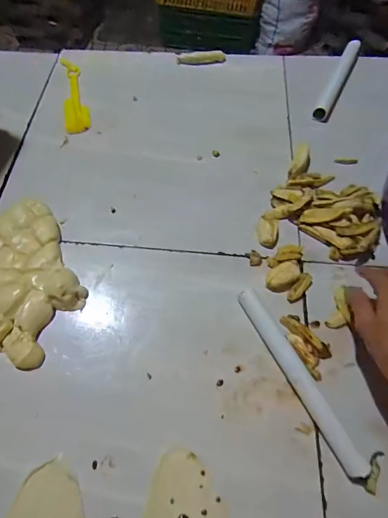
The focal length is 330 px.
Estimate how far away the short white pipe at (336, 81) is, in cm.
65.3
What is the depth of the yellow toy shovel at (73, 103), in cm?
68.2
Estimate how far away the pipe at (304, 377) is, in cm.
39.9
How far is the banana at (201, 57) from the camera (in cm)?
70.8
